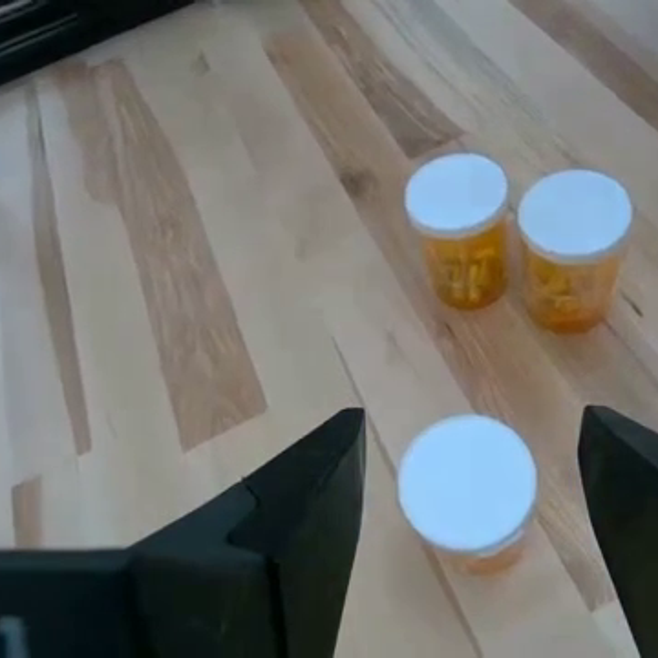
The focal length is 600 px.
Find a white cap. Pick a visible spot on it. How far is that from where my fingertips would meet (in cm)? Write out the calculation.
Where the fingertips would meet: pixel (477, 436), depth: about 10.9 cm
White cap: pixel (466, 466), depth: about 19.5 cm
Forward = object depth - fingertip depth = 19.5 - 10.9 = 8.6 cm
Right of the fingertips: about 0.5 cm
Down from the fingertips: about 2.5 cm
Distance = sqrt(forward^2 + right^2 + down^2) = sqrt(8.6^2 + 0.5^2 + 2.5^2) = 9.0 cm
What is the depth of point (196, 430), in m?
0.297
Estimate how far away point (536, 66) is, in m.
0.393
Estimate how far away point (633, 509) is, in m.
0.084
